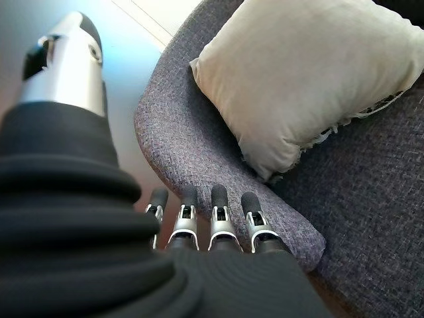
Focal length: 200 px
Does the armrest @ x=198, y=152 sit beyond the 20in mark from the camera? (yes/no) No
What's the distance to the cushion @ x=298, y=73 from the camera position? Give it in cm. 34.2cm
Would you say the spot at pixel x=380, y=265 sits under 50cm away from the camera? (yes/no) Yes
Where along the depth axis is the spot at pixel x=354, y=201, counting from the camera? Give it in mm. 287mm
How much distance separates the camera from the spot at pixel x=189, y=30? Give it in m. 0.521m
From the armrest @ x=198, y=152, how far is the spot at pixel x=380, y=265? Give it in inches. 12.1in
